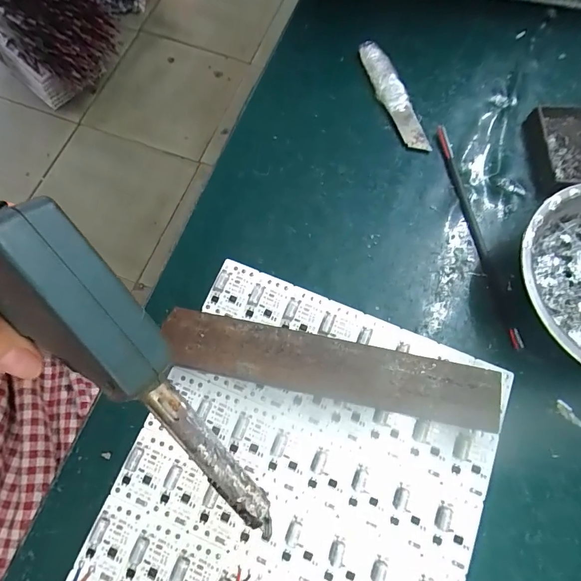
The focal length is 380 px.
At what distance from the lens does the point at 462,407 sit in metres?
0.223

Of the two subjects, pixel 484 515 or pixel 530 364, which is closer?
pixel 484 515

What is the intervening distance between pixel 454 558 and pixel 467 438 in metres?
0.065

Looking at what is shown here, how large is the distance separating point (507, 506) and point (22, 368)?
0.897 ft

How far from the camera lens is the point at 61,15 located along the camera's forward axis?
1.065m

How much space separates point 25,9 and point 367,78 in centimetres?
117.1

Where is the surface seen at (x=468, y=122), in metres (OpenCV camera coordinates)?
(0.141, -0.133, 0.304)

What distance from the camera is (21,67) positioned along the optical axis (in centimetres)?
121.9

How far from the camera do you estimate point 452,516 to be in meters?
0.223

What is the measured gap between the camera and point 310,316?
0.256 meters

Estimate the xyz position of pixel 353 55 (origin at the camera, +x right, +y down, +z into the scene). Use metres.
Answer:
(0.052, -0.194, 0.318)

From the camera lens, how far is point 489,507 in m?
0.225

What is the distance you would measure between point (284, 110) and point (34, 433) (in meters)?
0.308

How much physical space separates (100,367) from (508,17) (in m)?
0.415

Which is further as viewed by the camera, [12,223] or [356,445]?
[356,445]

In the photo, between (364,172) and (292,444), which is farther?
(364,172)

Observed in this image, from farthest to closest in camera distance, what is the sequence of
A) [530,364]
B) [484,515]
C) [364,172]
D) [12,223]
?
[364,172], [530,364], [484,515], [12,223]

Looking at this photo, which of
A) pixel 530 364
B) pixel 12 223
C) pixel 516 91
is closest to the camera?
pixel 12 223

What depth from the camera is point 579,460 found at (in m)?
0.234

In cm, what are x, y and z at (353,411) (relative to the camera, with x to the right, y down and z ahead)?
(3.9, 7.5, 23.8)

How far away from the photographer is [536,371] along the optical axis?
24.5 cm

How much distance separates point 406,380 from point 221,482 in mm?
117

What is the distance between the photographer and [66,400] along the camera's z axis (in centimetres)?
31.2
